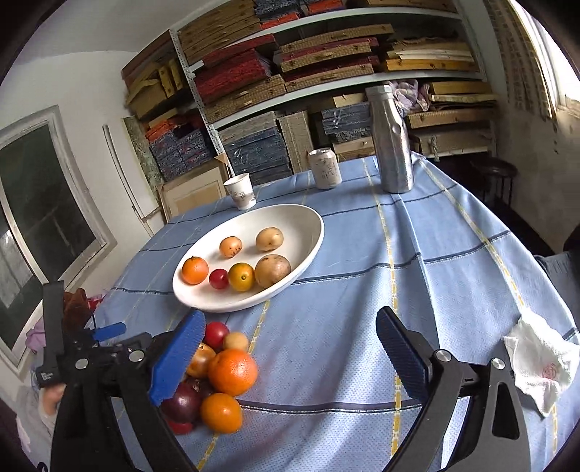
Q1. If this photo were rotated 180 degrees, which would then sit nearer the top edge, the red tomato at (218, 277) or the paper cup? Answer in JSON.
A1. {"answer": "the red tomato"}

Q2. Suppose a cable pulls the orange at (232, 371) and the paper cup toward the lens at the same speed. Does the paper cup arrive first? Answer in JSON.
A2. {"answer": "no"}

